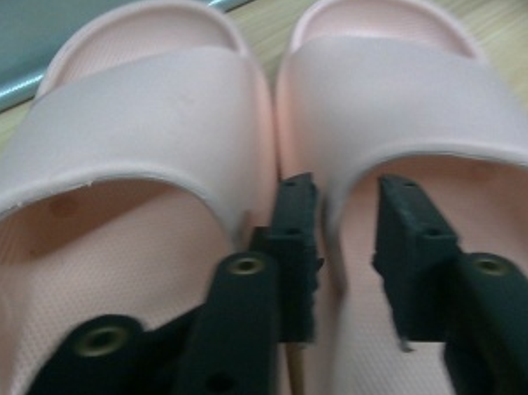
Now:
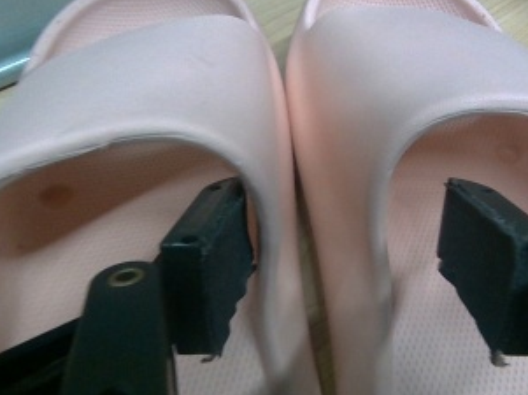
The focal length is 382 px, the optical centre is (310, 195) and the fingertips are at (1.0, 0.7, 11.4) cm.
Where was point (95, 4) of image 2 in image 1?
[101, 30]
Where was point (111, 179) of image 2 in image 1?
[110, 194]
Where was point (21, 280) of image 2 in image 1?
[32, 281]
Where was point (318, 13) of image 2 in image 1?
[305, 37]
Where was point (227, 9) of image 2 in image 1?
[219, 35]
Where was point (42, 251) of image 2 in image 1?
[51, 257]
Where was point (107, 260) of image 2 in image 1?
[107, 265]
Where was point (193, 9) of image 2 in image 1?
[188, 36]
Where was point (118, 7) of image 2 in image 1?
[121, 33]
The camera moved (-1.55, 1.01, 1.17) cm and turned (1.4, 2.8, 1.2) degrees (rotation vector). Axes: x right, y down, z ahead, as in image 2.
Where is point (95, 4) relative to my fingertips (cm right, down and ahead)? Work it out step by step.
Match in image 1: (101, 30)
Lens distortion: small
Corrected for the turn = (101, 30) rotated by (-1.4, -2.8, -1.2) degrees = (75, 41)
Disparity in y = 41 - 4 = 37 px
Pixels from centre = 41 - 195 = -154 px
Depth = (focal length * move down - pixels from centre * move ahead) / disparity = (382 * 1.01 - (-154) * 1.17) / 37 = (385.82 - (-180.18)) / 37 = 566 / 37 = 15.3 cm
Right of the camera = (x - centre x) * depth / focal length = (95 - 310) * 15.3 / 382 = -8.6 cm
Down from the camera = (y - centre y) * depth / focal length = (4 - 195) * 15.3 / 382 = -7.7 cm
From the fingertips = (right, down, depth) - fingertips = (-8.6, -7.7, 15.3) - (1.0, 0.7, 11.4) = (-9.6, -8.4, 3.9) cm
Between the fingers? no
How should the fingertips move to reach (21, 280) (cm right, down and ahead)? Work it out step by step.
Match in image 1: (32, 281)
Lens distortion: small
Corrected for the turn = (32, 281) rotated by (-1.4, -2.8, -1.2) degrees = (3, 301)
Disparity in y = 301 - 280 = 21 px
Pixels from centre = 301 - 195 = 106 px
Depth = (focal length * move down - pixels from centre * move ahead) / disparity = (382 * 1.01 - 106 * 1.17) / 21 = (385.82 - 124.02) / 21 = 261.8 / 21 = 12.5 cm
Right of the camera = (x - centre x) * depth / focal length = (21 - 310) * 12.5 / 382 = -9.5 cm
Down from the camera = (y - centre y) * depth / focal length = (280 - 195) * 12.5 / 382 = 2.8 cm
From the fingertips = (right, down, depth) - fingertips = (-9.5, 2.8, 12.5) - (1.0, 0.7, 11.4) = (-10.5, 2.1, 1.1) cm
Between the fingers? no
